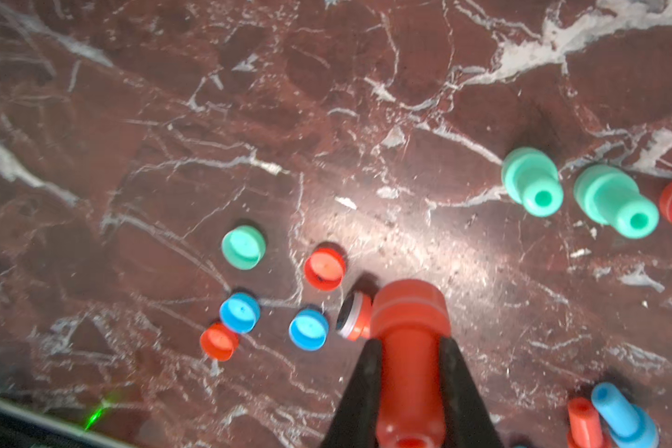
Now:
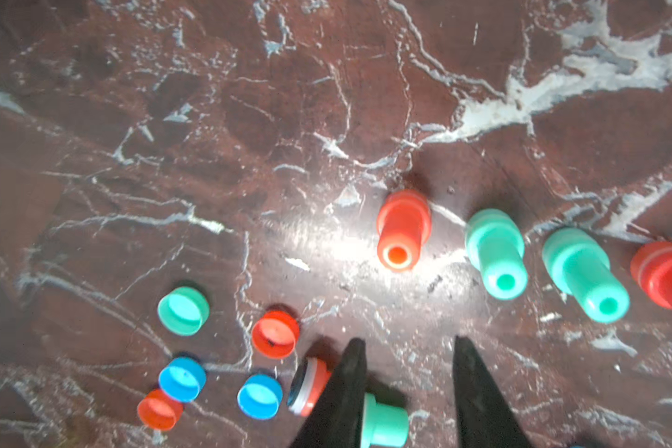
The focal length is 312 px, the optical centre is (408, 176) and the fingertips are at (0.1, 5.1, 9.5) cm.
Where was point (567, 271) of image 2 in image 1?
[598, 198]
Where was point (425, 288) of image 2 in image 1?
[462, 225]
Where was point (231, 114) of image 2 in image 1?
[291, 62]
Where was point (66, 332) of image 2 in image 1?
[140, 270]
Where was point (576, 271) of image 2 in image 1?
[606, 196]
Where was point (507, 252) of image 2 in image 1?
[543, 174]
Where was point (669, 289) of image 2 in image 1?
out of view
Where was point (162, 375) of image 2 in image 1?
[222, 309]
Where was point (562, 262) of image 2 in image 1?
[593, 191]
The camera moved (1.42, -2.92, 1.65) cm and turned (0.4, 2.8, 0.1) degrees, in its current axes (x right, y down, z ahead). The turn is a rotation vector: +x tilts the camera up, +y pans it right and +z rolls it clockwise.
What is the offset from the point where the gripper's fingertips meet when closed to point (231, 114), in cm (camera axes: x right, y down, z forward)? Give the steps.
In image 1: (291, 62)
Lens distortion: small, but non-square pixels can throw off triangulation
Estimated depth ≈ 15.5 cm
Right of the camera ≈ -8.8 cm
Down from the camera ≈ -2.9 cm
Offset = (right, down, depth) − fingertips = (-8.8, -2.9, 15.5) − (0.1, 5.1, 9.5) = (-8.9, -8.0, 6.0) cm
Between the fingers? no
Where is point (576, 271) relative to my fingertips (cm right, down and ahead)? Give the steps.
In image 1: (606, 196)
Lens distortion: small
Without the rotation = (606, 196) rotated by (-0.4, -2.8, -0.1) degrees = (585, 197)
Parallax in y = 197 − 271 = -74 px
Pixels from centre = 197 − 176 = 21 px
Depth = (focal length × move down − pixels from centre × move ahead) ÷ parallax = (312 × (-2.92) − 21 × 1.65) ÷ (-74) = (-911.04 − 34.65) ÷ (-74) = -945.69 ÷ (-74) = 12.8 cm
Right of the camera ≈ 6.9 cm
Down from the camera ≈ 3.7 cm
Offset = (right, down, depth) − fingertips = (6.9, 3.7, 12.8) − (0.1, 5.1, 9.5) = (6.8, -1.4, 3.3) cm
Between the fingers? no
